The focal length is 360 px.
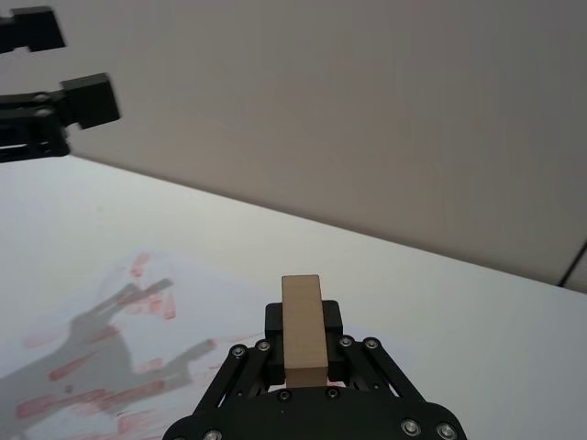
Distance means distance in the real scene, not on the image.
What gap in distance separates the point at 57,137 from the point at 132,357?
0.214 meters

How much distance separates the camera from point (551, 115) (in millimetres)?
278

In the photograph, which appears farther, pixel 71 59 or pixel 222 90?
pixel 71 59

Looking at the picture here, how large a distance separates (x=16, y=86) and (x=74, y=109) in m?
0.568

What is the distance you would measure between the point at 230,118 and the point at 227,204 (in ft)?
0.353

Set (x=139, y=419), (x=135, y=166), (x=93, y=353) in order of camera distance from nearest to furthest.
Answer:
1. (x=139, y=419)
2. (x=93, y=353)
3. (x=135, y=166)

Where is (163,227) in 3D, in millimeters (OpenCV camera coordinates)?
(-152, 9, 423)

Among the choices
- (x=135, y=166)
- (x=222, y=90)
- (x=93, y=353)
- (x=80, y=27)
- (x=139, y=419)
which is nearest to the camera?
(x=139, y=419)

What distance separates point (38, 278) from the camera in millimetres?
364

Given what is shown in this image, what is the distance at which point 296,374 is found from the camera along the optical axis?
14.2 cm

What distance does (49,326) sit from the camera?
32.2cm

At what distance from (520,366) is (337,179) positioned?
0.238 meters

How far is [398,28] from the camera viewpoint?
0.295 metres

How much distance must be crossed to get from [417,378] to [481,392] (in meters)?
0.046

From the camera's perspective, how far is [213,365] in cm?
28.7

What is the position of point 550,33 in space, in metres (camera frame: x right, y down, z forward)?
(0.183, -0.133, 0.254)

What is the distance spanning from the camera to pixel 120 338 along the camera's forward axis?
31.0cm

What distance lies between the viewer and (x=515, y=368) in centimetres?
27.9

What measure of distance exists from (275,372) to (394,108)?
0.879 feet

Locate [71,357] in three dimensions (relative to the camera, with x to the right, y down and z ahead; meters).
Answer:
(-0.186, 0.115, 0.300)

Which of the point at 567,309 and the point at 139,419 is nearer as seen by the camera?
the point at 139,419

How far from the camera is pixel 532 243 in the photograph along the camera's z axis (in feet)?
1.105
